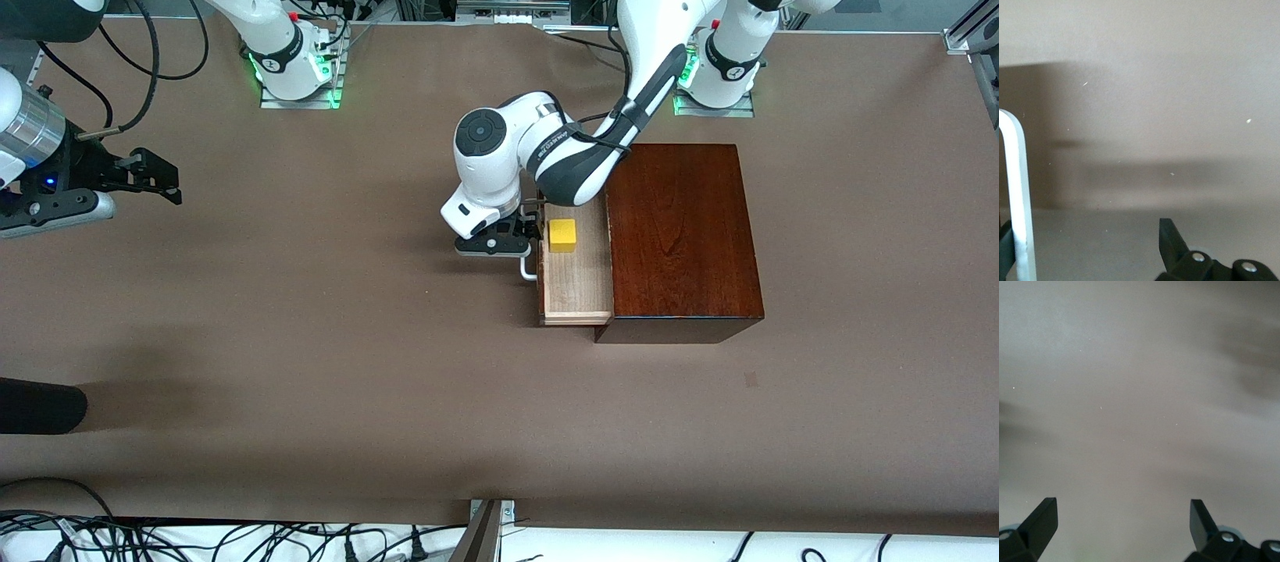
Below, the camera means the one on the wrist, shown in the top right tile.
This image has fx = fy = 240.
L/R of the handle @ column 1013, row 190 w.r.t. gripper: left
